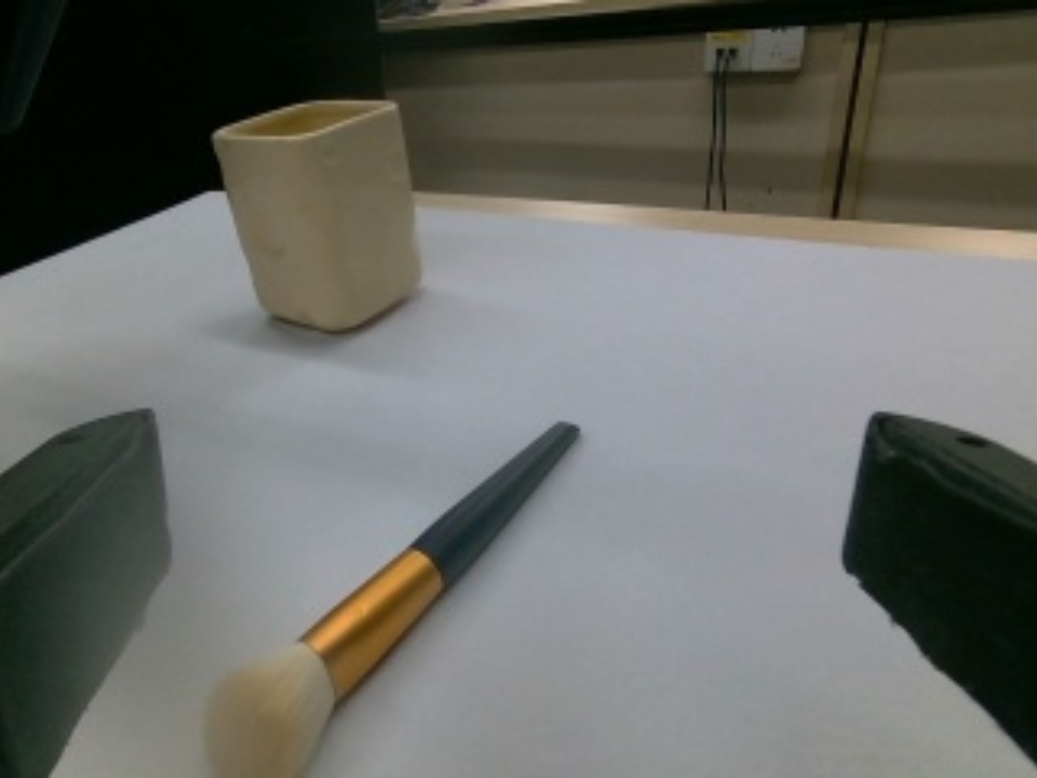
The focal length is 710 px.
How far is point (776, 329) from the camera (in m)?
0.33
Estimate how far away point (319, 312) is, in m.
0.38
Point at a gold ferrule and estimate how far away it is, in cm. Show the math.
Pixel: (377, 614)
Edge pixels: (326, 663), (429, 560)
Span in the image = sqrt((429 - 326)^2 + (663 - 560)^2) = 146 px
Physical span ≈ 4.3 cm
Distance from the camera = focal length * physical span / span in the image = 710 * 4.3 / 146 = 20.9 cm
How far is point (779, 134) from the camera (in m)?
1.34
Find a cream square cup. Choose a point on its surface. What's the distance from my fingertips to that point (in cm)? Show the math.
Where the fingertips would meet: pixel (495, 428), depth ≈ 11.2 cm
Cream square cup: pixel (312, 157), depth ≈ 33.7 cm
Forward = object depth - fingertip depth = 33.7 - 11.2 = 22.5 cm
Right of the fingertips ≈ -7.0 cm
Down from the fingertips ≈ -11.7 cm
Total distance = sqrt(forward^2 + right^2 + down^2) = sqrt(22.5^2 + (-7.0)^2 + (-11.7)^2) = 26.3 cm
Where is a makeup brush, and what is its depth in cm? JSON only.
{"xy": [270, 705], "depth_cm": 16.8}
